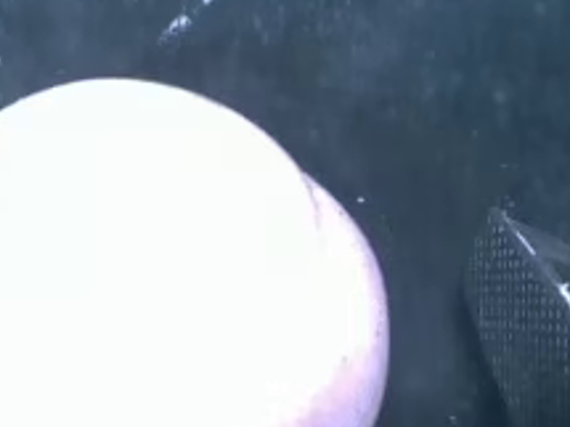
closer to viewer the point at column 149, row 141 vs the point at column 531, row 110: The point at column 149, row 141.
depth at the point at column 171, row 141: 10.8 cm.
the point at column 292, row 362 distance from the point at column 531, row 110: 6.7 cm.
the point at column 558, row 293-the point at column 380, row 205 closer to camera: The point at column 558, row 293.
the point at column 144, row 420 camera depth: 9.5 cm.
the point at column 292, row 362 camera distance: 10.1 cm.
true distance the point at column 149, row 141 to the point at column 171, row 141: 0.3 cm.
